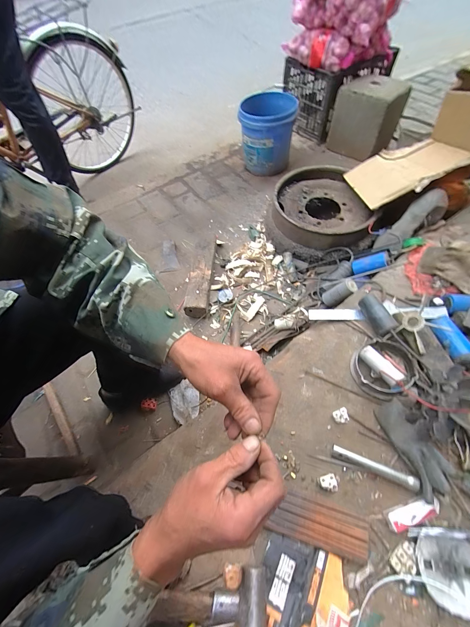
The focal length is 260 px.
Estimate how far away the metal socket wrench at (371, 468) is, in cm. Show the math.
Edges: (331, 451), (420, 487)
Physical span across the line of sight ≈ 18.8 cm
Apparent span = √((420 − 331)² + (487 − 451)²) = 96 px
Distance = focal length × physical span / apparent span = 260 × 18.8 / 96 = 50.9 cm
